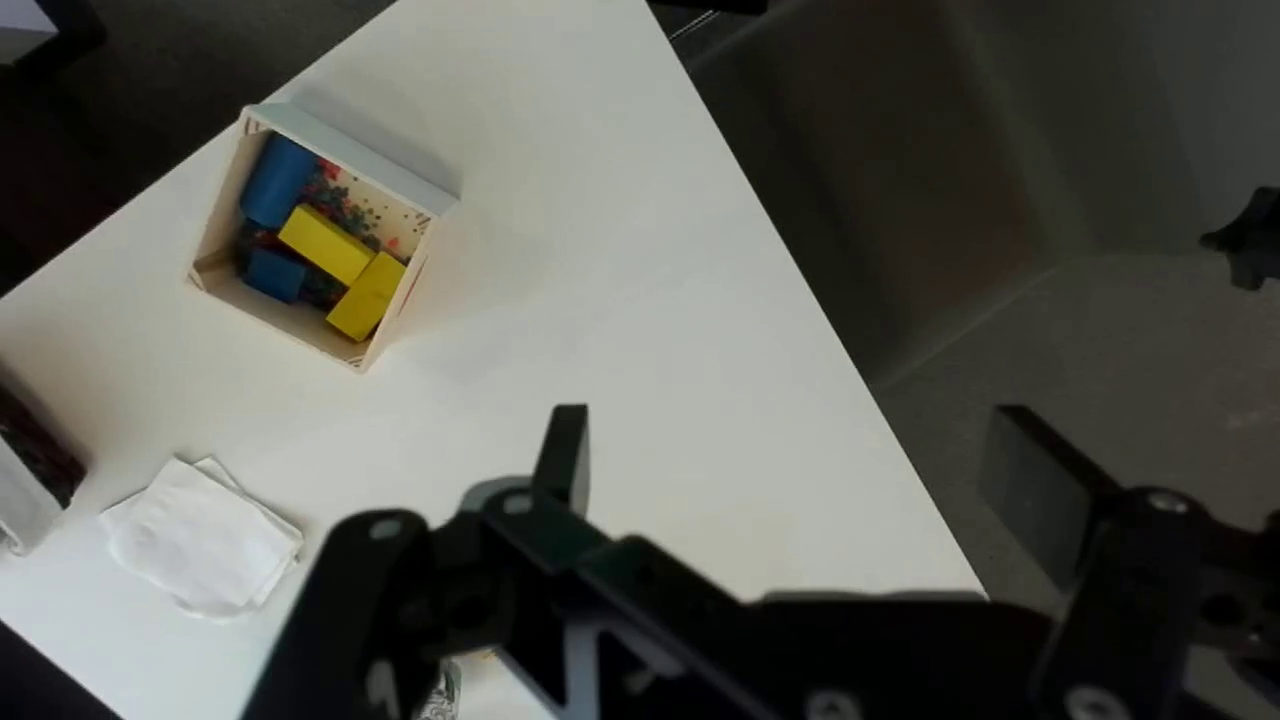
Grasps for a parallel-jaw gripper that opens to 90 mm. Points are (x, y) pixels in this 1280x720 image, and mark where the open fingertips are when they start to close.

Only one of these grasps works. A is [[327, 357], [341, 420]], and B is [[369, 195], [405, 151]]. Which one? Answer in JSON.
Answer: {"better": "B", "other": "misses"}

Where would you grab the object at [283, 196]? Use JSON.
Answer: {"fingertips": [[318, 276], [354, 217]]}

